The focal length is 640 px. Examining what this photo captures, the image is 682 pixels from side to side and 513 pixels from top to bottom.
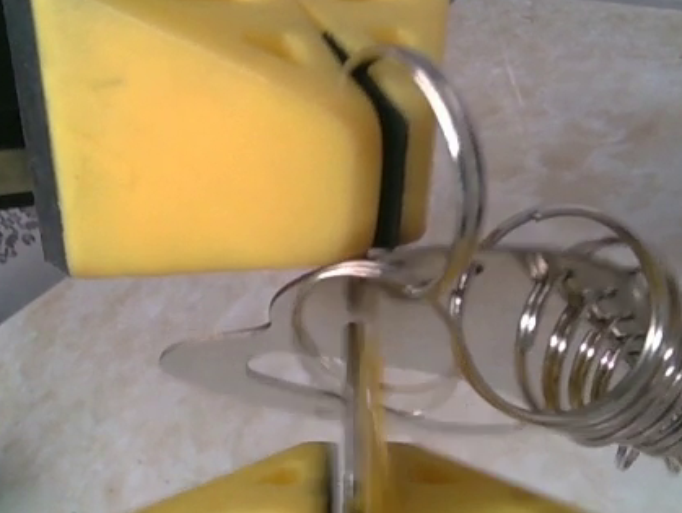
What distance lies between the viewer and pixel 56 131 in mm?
64

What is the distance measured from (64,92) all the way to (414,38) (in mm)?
37

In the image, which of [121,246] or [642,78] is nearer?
[121,246]

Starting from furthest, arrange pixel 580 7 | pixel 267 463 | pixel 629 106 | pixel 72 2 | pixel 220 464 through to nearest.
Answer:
1. pixel 580 7
2. pixel 629 106
3. pixel 220 464
4. pixel 267 463
5. pixel 72 2

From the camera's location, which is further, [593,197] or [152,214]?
[593,197]

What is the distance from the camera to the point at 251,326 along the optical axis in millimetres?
500

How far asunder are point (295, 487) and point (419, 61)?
0.166ft

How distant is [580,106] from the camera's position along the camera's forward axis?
0.518 metres

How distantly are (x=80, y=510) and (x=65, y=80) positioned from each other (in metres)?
0.448

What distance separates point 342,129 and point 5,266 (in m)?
0.756

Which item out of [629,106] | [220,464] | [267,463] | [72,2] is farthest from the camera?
[629,106]

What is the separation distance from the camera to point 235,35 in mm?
59

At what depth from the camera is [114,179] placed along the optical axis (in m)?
0.065

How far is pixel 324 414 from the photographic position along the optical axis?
407mm

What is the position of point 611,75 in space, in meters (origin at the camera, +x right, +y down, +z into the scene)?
(0.229, -0.153, 0.530)

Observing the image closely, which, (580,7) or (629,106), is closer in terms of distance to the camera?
(629,106)

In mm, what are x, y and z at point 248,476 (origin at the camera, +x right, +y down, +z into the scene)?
(-12, 27, 81)

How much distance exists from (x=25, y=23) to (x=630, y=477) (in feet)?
1.030

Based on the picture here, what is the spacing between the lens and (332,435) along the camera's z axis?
15.45 inches

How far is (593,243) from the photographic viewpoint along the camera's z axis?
37.2 cm

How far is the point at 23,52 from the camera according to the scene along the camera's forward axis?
2.74 inches

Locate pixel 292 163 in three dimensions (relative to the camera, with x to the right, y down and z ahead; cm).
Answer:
(-0.4, -0.9, 5.8)
